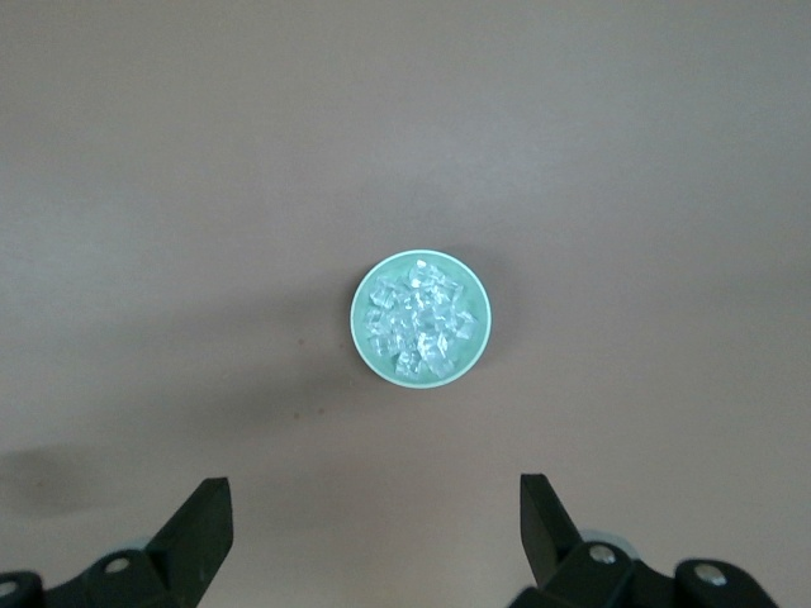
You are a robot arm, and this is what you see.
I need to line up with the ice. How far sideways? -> right by 1.0 inches
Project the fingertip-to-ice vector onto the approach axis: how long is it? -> about 12.8 inches
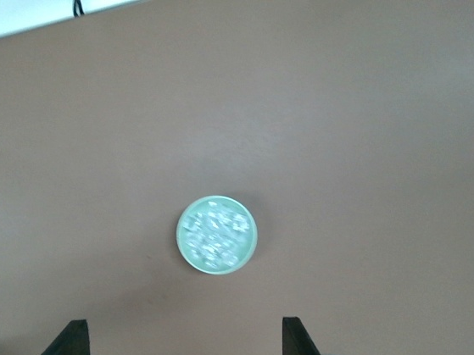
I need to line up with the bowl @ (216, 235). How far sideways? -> right by 1.2 inches
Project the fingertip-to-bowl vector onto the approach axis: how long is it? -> about 16.2 inches
